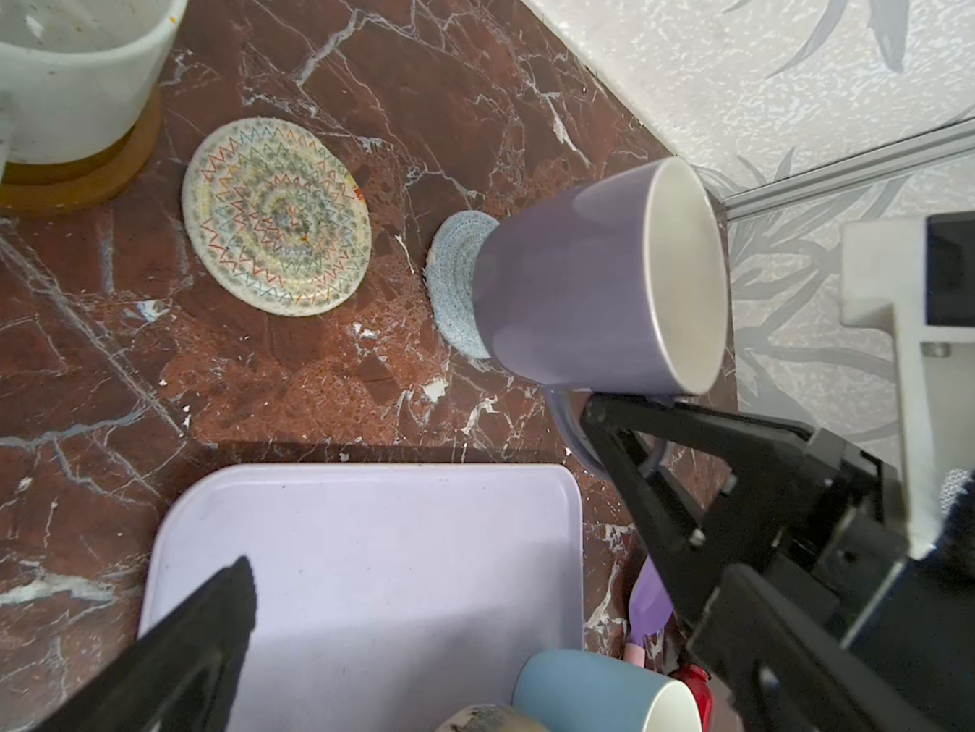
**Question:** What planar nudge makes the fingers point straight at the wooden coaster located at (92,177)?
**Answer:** 16.9 cm to the left / 4.3 cm up

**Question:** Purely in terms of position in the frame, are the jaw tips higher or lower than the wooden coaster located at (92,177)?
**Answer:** Lower

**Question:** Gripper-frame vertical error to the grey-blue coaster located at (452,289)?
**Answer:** 5.6 cm down

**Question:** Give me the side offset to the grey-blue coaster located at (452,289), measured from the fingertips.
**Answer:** 1.9 cm to the left

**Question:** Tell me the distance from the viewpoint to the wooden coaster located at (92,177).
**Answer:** Approx. 21.3 cm

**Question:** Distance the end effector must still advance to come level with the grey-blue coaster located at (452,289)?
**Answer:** Approx. 26.5 cm

